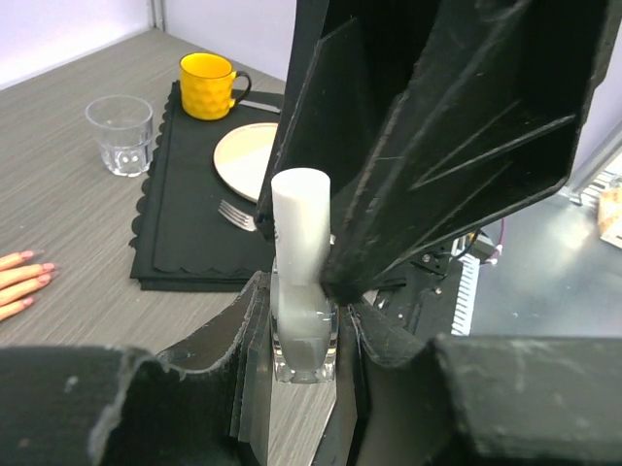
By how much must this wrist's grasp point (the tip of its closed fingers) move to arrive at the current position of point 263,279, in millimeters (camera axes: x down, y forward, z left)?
(-2, -12, 14)

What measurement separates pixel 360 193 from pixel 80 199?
1.747ft

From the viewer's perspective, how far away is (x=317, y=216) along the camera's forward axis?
9.9 centimetres

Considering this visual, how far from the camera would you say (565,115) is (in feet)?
0.324

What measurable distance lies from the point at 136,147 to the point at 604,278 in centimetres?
76.0

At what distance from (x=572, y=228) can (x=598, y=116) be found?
0.211 meters

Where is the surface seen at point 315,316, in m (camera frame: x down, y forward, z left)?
(0.023, 0.109, -0.001)

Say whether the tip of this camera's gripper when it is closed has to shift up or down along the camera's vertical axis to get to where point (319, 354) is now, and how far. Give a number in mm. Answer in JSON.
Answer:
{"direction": "down", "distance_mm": 18}

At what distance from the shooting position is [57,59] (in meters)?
0.740

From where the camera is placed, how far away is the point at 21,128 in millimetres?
581

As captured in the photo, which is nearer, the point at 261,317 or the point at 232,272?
the point at 261,317

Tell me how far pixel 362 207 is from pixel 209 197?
48.7 centimetres

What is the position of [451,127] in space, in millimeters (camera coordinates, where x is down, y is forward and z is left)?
(-26, 91, -33)

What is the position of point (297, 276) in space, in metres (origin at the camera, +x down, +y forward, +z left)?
(0.012, 0.108, 0.004)

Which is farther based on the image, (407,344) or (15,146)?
(15,146)

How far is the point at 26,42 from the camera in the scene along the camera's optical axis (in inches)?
26.53

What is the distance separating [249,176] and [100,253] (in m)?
0.236

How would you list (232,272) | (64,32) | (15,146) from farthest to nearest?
(64,32)
(15,146)
(232,272)

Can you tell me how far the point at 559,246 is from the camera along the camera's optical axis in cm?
65.3

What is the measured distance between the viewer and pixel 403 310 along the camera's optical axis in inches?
19.64

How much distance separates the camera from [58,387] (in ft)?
0.104

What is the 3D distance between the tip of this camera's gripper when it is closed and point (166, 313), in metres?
0.334

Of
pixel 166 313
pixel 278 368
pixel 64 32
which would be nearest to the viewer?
pixel 278 368

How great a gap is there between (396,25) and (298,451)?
0.370m

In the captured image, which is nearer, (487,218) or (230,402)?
(230,402)

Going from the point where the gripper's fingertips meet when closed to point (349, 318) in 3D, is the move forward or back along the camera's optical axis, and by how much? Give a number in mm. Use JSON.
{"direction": "back", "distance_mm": 51}

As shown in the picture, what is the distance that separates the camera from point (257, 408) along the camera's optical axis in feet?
0.308
